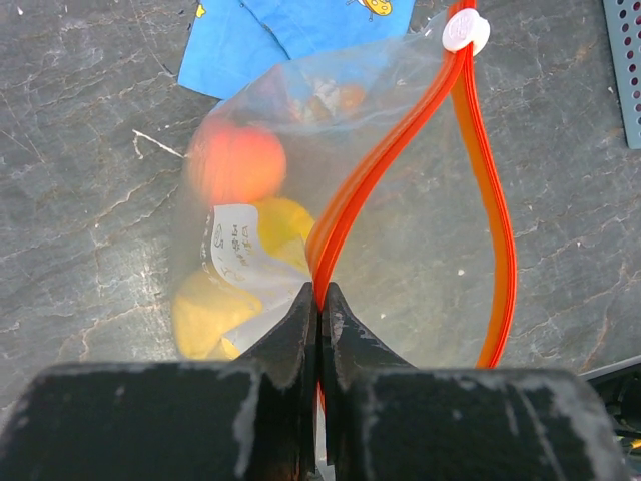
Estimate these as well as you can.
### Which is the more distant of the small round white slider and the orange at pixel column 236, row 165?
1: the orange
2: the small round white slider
1

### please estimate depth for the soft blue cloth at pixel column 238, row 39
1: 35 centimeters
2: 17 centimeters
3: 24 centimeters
1

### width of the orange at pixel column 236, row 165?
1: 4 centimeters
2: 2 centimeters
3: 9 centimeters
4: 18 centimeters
3

